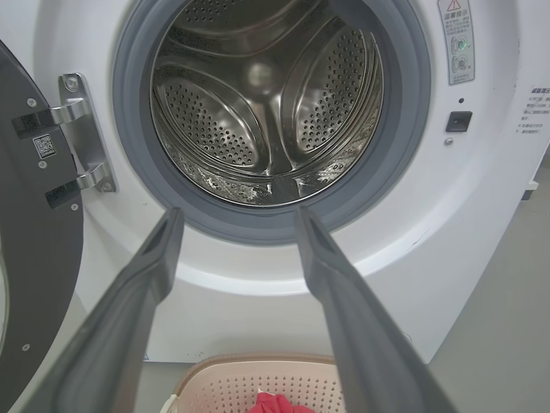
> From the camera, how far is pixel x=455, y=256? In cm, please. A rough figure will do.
40cm
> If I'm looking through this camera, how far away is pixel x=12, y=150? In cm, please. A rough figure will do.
22cm
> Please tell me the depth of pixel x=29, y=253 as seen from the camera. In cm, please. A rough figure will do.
25cm
